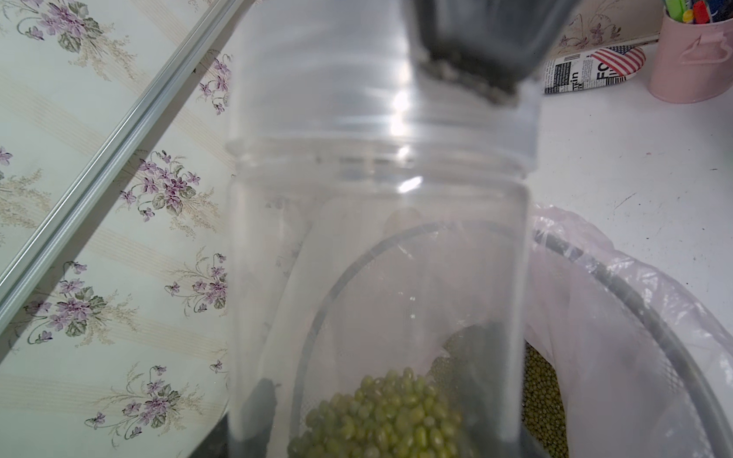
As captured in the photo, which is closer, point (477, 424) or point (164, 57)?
point (477, 424)

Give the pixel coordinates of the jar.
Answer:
[373, 250]

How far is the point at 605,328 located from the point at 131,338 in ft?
2.082

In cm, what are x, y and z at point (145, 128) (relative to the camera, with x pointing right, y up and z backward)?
(-35.3, 15.1, -47.2)

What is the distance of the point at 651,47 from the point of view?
0.475 metres

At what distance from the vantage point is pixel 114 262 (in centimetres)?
47.7

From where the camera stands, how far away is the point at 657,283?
134mm

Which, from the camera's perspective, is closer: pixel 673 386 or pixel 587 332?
pixel 673 386

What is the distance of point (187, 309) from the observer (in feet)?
1.841

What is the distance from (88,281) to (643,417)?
63.8 centimetres

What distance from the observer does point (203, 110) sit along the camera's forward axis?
0.564 m

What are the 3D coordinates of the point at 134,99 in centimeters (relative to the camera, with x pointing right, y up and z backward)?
(-37.6, 19.7, -47.9)

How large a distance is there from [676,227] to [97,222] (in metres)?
0.805

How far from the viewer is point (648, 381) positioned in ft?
0.446

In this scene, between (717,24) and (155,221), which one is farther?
(155,221)

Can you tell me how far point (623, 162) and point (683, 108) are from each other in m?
0.108

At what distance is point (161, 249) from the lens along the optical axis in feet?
1.721

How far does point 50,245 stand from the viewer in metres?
0.401
